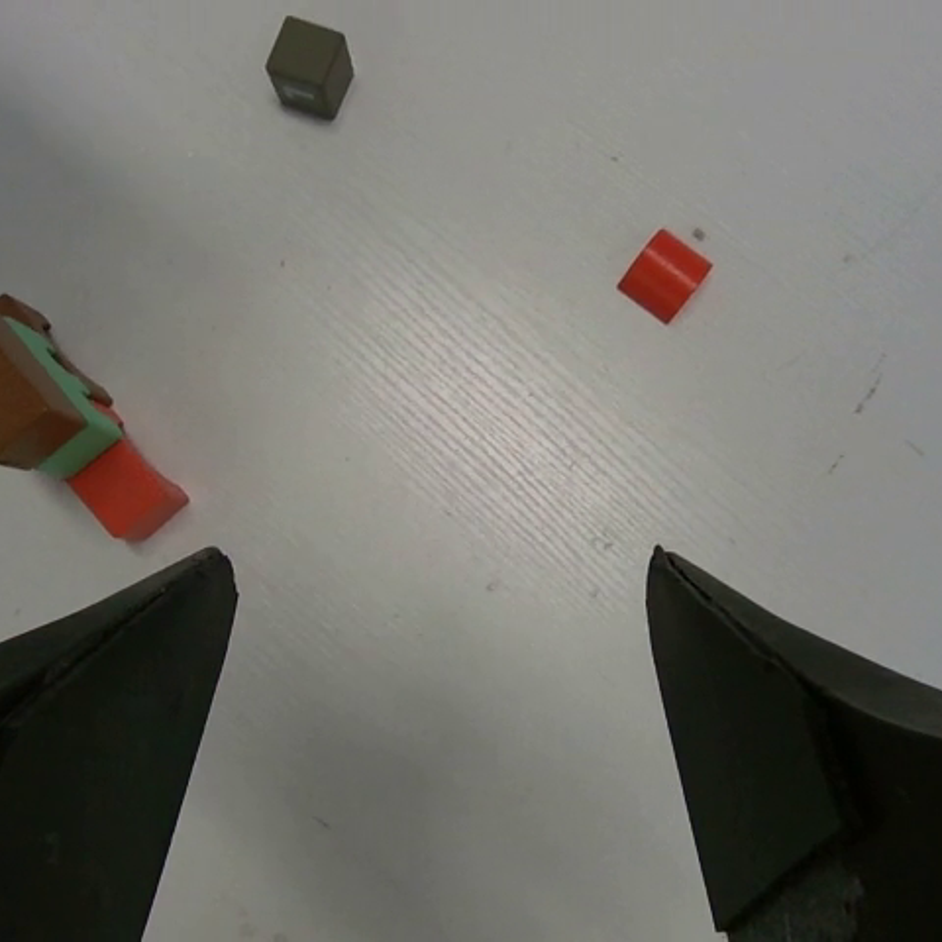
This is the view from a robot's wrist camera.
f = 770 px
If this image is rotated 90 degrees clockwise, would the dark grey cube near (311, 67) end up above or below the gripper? Above
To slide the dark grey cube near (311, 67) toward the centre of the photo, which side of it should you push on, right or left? Left
